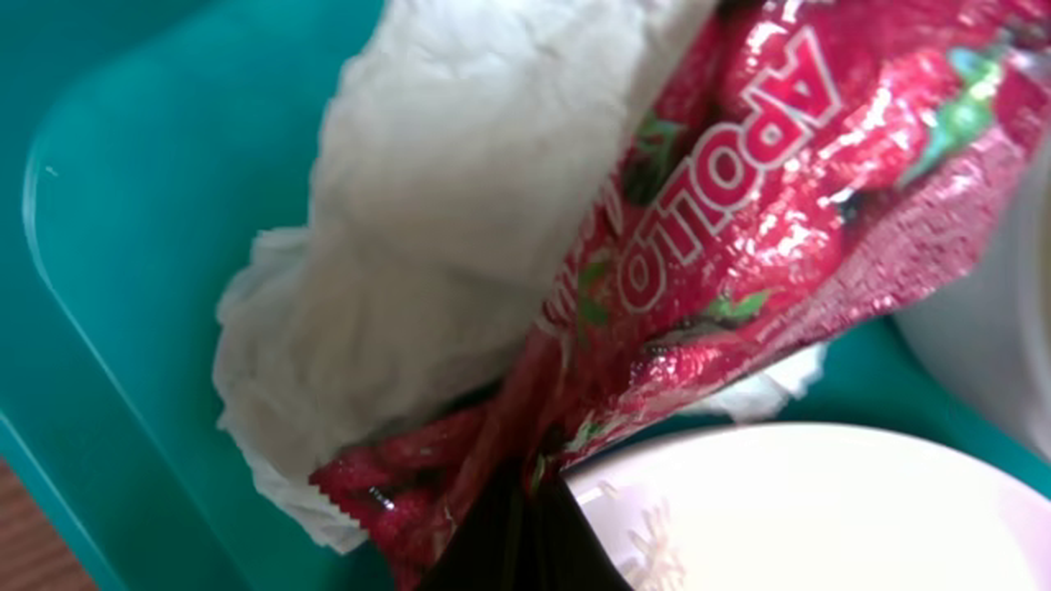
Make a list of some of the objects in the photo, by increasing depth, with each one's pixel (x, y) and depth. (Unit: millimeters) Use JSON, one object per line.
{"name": "white cup", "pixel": [986, 335], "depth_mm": 86}
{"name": "crumpled white napkin", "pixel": [463, 151], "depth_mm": 98}
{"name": "teal plastic tray", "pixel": [145, 148], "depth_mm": 111}
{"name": "crumpled white napkin", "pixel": [761, 396], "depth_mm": 118}
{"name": "white plate", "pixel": [810, 508], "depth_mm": 121}

